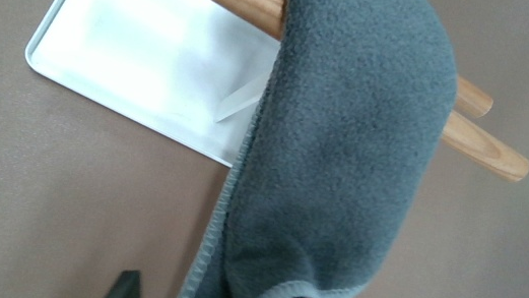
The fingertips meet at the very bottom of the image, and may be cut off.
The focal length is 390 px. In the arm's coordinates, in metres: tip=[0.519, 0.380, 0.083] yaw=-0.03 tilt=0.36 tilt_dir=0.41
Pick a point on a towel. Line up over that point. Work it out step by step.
Towel: at (338, 147)
Spot straight below the gripper: (209, 290)
Error right in the picture ≈ 0.034 m
Error up in the picture ≈ 0.057 m
Picture right, in the arm's axes = (cos(yaw), sin(yaw)) = (cos(-0.03), sin(-0.03)) = (1.000, -0.030)
Picture up, in the arm's axes = (-sin(yaw), cos(yaw)) = (0.030, 1.000)
Move = error right · picture right + error up · picture up = 0.034 · (1.000, -0.030) + 0.057 · (0.030, 1.000) = (0.036, 0.056) m
Goal = tip + move = (0.519, 0.380) + (0.036, 0.056) = (0.555, 0.436) m
Distance to move = √(0.036² + 0.056²) = 0.067 m
Lined up before moving (within 0.02 m)? 0.067 ≥ 0.02, so no
